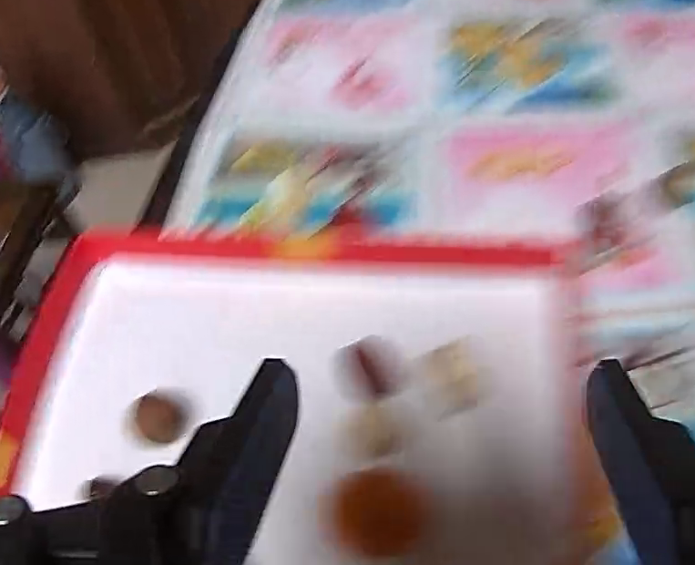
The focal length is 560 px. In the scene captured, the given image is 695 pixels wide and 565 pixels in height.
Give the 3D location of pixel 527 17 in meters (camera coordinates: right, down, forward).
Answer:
(0.146, -0.221, 0.415)

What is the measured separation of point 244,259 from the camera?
0.286m

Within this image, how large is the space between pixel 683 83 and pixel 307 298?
1.025ft

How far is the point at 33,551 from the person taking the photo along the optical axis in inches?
2.66

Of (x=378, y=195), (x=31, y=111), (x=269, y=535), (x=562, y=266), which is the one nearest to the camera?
(x=269, y=535)

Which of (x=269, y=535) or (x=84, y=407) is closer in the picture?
(x=269, y=535)

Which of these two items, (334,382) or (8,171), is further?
(8,171)

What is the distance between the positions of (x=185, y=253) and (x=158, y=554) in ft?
0.786

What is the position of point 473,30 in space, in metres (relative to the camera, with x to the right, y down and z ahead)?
(0.098, -0.204, 0.415)

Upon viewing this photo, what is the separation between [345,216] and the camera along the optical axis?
32.2 cm

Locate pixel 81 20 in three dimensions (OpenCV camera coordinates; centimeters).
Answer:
(-71.5, -63.8, 122.2)

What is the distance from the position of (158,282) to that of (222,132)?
125 mm

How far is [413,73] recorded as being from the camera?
0.391 m

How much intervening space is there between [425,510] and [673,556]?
6.15 inches

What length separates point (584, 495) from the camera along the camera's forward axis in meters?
0.200

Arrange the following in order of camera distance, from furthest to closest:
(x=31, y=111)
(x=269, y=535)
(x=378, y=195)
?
(x=31, y=111)
(x=378, y=195)
(x=269, y=535)

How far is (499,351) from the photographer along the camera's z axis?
24.3cm

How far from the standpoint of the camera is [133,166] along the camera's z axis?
156.6cm

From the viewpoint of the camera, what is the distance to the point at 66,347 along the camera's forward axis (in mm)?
283

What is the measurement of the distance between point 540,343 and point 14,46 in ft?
5.373

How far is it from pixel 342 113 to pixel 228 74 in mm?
109

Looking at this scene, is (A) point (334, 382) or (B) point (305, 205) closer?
(A) point (334, 382)

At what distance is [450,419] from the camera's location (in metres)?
0.230
